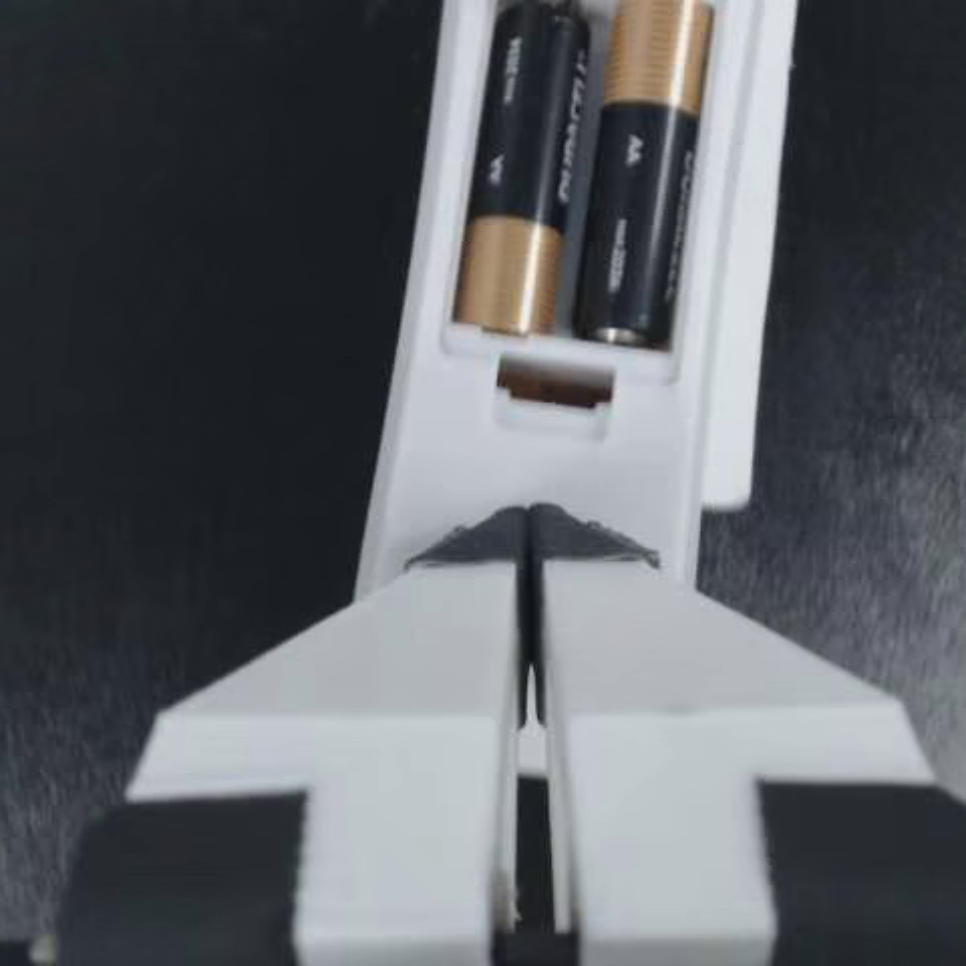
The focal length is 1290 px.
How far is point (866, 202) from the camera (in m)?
0.201
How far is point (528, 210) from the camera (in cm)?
16.5
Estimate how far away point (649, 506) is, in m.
0.166
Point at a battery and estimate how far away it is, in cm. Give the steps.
Position in the image: (522, 182)
Opposite edges: (476, 159), (572, 171)
Span in pixels = sqrt((572 - 476)**2 + (171 - 159)**2) = 97 px
Actual span ~ 1.3 cm
Depth = focal length * actual span / span in pixels = 1290 * 1.3 / 97 = 17.3 cm
